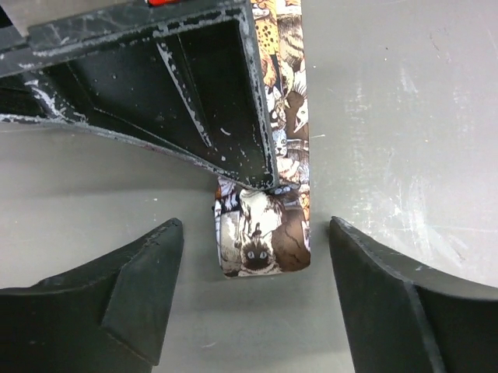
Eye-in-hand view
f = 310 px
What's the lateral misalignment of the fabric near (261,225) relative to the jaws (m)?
Something like 0.003m right.

